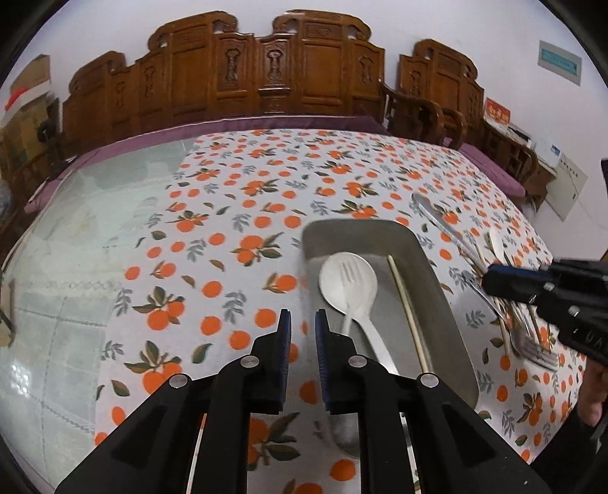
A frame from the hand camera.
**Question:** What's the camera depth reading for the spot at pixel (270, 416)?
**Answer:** Measured from the camera, the spot at pixel (270, 416) is 15.6 cm away.

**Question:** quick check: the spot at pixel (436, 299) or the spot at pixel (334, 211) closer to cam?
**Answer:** Of the two, the spot at pixel (436, 299) and the spot at pixel (334, 211), the one nearest the camera is the spot at pixel (436, 299).

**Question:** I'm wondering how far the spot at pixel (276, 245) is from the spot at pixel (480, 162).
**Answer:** The actual distance between the spot at pixel (480, 162) and the spot at pixel (276, 245) is close to 121.1 cm.

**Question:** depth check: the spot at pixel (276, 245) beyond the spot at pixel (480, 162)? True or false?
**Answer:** false

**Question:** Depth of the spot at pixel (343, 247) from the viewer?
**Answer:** Seen from the camera, the spot at pixel (343, 247) lies at a depth of 25.5 cm.

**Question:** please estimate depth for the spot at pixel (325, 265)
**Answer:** The spot at pixel (325, 265) appears at a camera distance of 22.9 cm.

